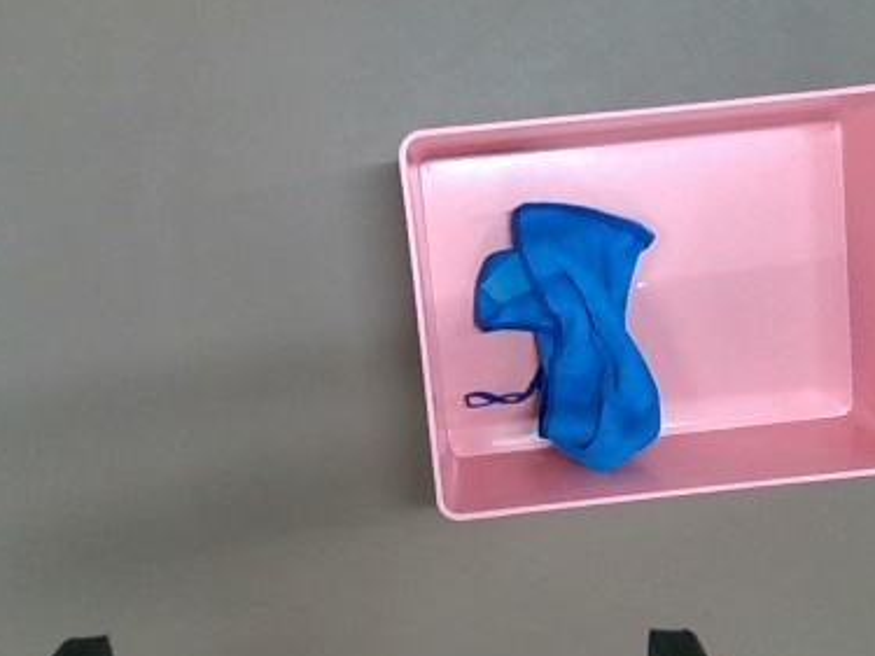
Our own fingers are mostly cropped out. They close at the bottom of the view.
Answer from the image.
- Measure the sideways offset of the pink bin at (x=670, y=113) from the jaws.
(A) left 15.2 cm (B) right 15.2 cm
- B
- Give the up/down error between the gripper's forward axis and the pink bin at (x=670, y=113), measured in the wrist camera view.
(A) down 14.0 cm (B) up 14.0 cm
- B
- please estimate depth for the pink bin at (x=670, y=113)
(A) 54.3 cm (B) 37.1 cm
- A
